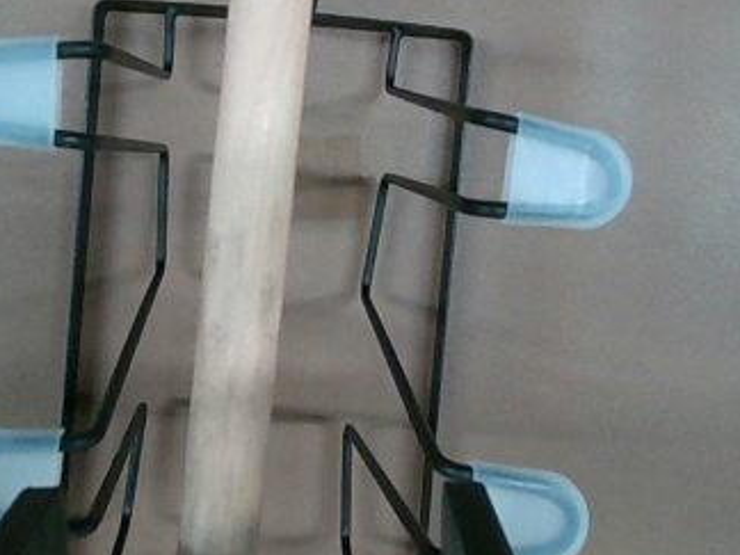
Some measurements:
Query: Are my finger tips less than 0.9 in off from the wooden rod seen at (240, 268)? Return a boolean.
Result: false
